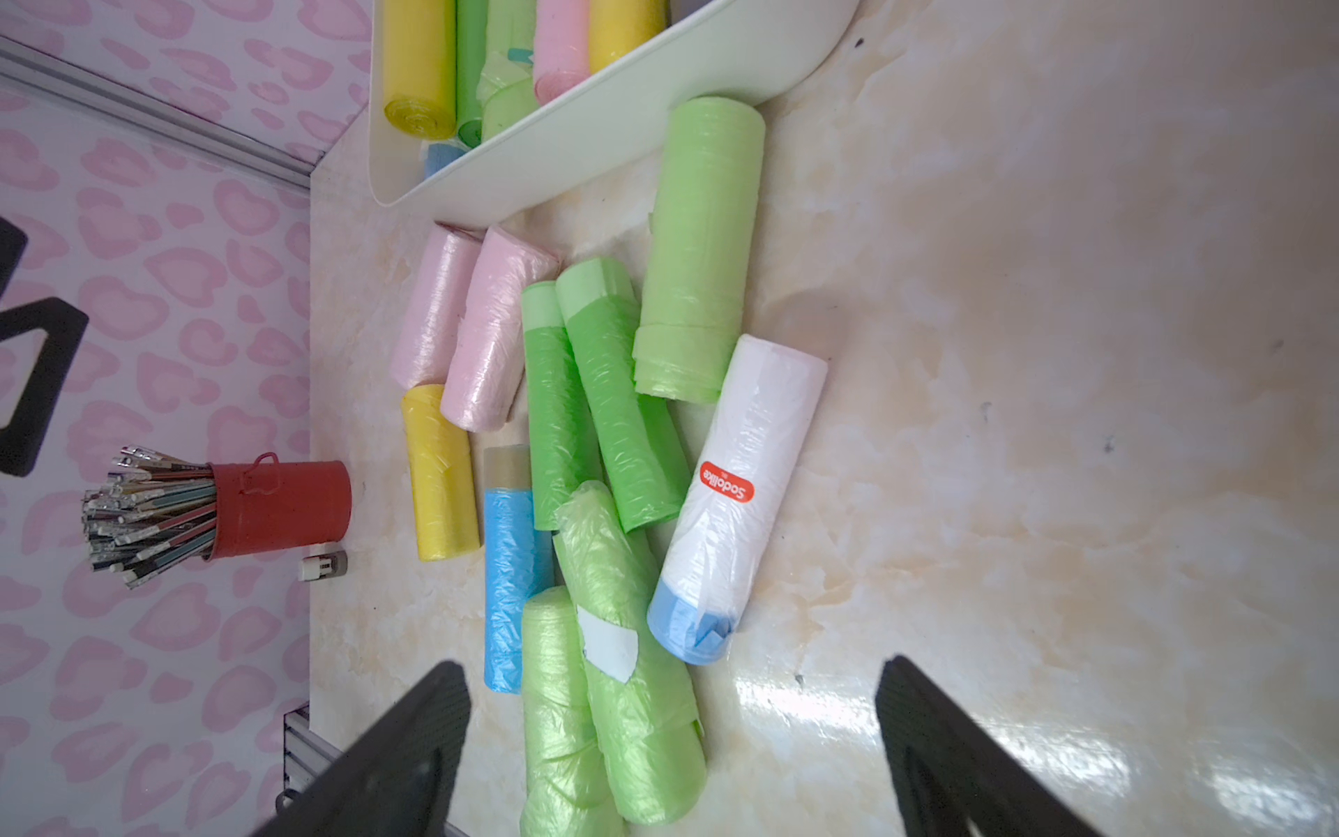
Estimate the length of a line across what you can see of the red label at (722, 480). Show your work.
Physical size ≈ 2.6 cm
Edge pixels: (700, 470), (753, 495)
Size in the image = √((753 - 700)² + (495 - 470)²) = 59 px
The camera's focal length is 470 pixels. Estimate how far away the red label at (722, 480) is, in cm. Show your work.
Distance = focal length · physical size / size in the image = 470 · 2.6 / 59 = 20.7 cm
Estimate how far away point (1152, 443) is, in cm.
16.2
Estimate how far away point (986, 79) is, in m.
0.194
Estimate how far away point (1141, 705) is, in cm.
16.1
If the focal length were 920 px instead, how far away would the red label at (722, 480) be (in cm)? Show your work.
Distance = focal length · physical size / size in the image = 920 · 2.6 / 59 = 40.5 cm
